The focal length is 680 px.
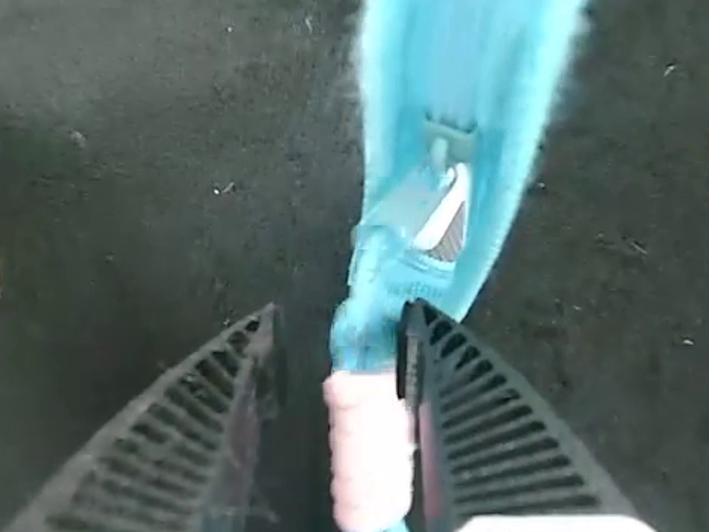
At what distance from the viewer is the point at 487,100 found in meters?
0.12

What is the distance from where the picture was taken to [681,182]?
187 millimetres

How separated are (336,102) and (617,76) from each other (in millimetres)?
81

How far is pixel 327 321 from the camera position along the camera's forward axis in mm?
162

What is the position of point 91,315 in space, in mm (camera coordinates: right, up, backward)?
(-59, -11, -154)

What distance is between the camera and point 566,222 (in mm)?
179

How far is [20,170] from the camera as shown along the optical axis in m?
0.16

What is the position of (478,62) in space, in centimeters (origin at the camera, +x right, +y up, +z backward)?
(2.1, 3.4, -11.4)

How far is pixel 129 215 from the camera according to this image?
0.527ft

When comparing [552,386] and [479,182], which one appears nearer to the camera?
[479,182]

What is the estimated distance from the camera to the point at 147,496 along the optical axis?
8.9 cm

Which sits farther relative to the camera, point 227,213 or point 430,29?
point 227,213

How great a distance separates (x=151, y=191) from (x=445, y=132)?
7.6 cm

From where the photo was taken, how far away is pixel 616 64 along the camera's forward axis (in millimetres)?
193

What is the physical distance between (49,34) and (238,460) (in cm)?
12.2

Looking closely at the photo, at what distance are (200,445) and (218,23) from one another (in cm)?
11.9

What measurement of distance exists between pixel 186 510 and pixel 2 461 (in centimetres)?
7.7

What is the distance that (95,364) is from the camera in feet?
0.50

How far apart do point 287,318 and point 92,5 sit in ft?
0.31

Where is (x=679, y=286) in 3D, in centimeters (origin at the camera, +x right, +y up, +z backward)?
(8.4, -0.5, -17.9)

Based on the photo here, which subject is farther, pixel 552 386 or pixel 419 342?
pixel 552 386
